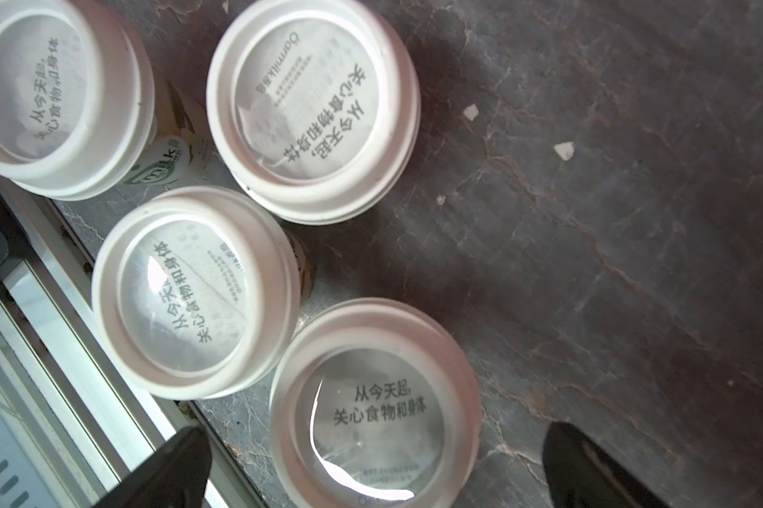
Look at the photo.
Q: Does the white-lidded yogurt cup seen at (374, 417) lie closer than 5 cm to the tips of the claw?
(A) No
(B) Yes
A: B
